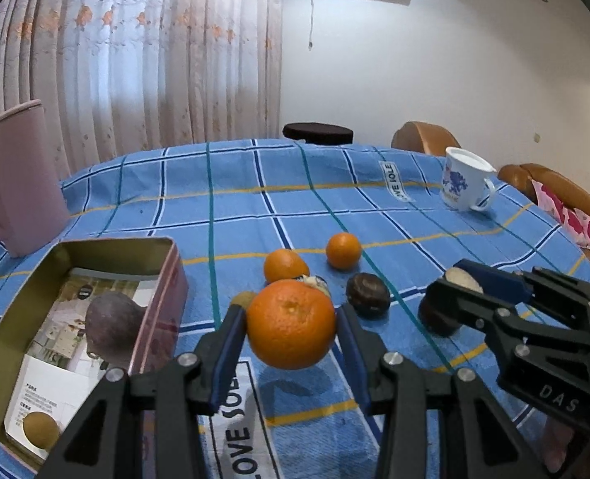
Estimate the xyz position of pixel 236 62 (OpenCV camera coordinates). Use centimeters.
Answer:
(-43.2, -133.8, 153.0)

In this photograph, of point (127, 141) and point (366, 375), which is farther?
point (127, 141)

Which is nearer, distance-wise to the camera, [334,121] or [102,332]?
[102,332]

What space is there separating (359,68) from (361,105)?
15.43 inches

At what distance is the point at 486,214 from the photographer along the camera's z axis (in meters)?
0.376

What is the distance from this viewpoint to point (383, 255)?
262 millimetres

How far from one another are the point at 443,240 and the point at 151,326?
33.0 centimetres

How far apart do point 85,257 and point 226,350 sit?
0.212m

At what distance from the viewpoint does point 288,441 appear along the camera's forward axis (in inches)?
4.26

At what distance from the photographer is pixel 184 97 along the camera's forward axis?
1127 mm

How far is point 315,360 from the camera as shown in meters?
0.109

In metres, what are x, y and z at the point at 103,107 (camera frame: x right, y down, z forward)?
(-0.812, -0.575, 0.742)

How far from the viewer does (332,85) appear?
7.087ft

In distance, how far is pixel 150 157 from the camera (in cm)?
36.2

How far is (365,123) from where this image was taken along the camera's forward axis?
2.293m

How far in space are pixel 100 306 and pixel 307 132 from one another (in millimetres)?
2029

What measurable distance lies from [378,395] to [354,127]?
2.631 m

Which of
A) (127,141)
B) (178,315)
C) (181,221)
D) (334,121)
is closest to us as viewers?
(178,315)

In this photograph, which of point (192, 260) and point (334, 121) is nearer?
point (192, 260)

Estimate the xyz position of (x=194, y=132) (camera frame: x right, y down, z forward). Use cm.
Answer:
(-59.9, -64.9, 134.2)

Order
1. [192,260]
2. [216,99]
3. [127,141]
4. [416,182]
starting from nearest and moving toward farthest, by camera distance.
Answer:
1. [192,260]
2. [416,182]
3. [127,141]
4. [216,99]

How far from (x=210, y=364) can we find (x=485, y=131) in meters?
3.014

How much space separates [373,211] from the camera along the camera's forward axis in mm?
346
